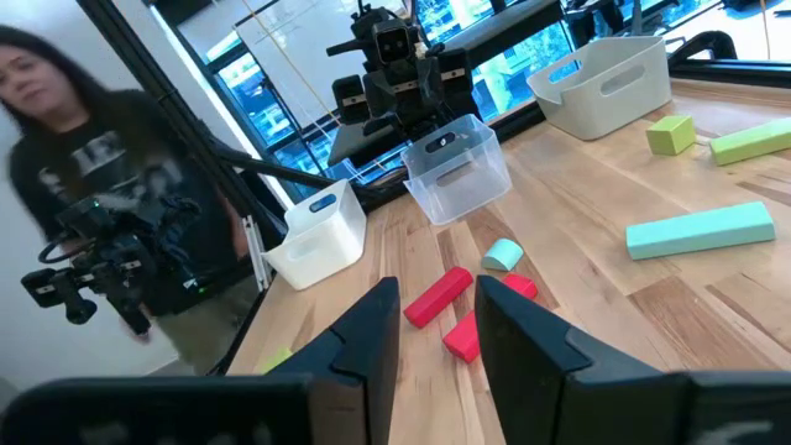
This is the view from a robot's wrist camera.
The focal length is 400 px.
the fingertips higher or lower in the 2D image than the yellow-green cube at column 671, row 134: lower
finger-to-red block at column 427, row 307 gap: 29cm
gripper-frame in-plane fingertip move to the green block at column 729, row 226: 22cm right, 5cm down
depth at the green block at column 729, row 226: 28cm
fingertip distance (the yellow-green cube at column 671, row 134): 41cm
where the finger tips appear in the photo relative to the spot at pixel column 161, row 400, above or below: above
